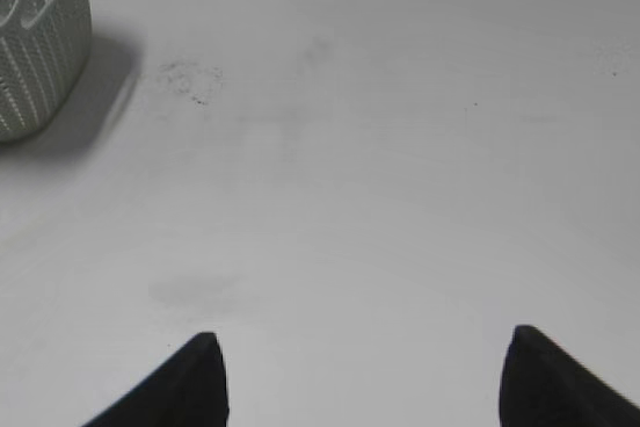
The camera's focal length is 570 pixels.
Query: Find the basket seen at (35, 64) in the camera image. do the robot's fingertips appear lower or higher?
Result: In the camera image, the robot's fingertips appear lower than the basket seen at (35, 64).
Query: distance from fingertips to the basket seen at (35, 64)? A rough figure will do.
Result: 36 centimetres away.
